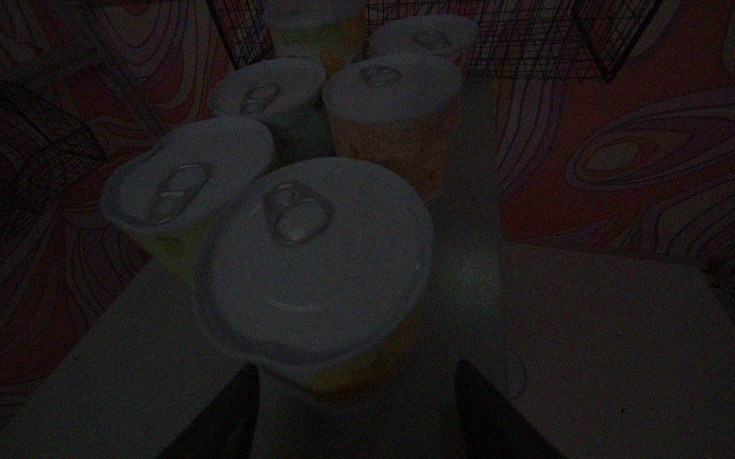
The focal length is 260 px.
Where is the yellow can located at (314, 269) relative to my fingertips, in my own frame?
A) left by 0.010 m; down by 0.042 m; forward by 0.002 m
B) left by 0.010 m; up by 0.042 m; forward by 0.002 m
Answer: B
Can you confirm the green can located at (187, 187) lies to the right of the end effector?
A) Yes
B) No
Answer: B
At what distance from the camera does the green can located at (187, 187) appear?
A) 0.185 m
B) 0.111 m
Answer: B
